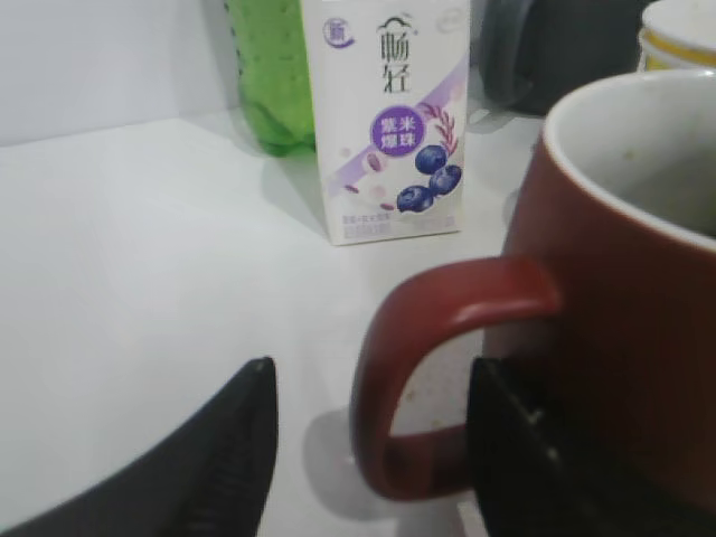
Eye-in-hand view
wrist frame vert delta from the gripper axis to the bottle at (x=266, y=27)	Up: 8.0 cm
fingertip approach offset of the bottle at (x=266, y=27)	17.4 cm
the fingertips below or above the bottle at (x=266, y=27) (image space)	Below
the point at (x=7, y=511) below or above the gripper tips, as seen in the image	Below
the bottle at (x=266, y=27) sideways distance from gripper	Left: 4.6 cm
